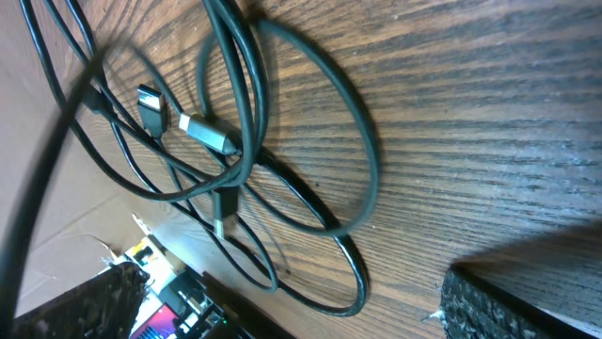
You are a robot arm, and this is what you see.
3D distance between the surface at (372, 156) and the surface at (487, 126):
31 mm.
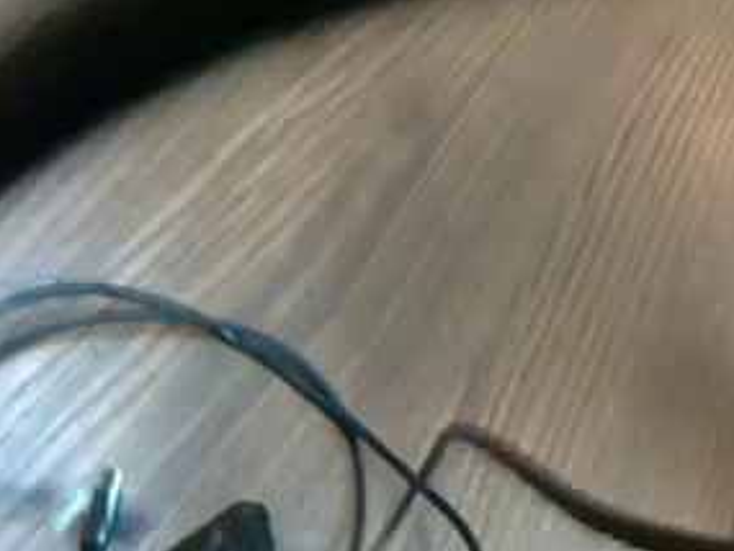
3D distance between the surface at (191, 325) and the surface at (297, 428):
65 mm.
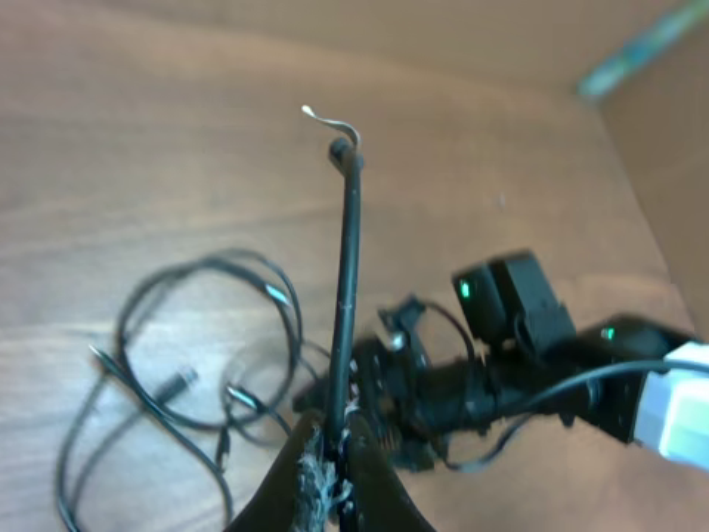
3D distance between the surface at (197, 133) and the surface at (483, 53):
495 mm.
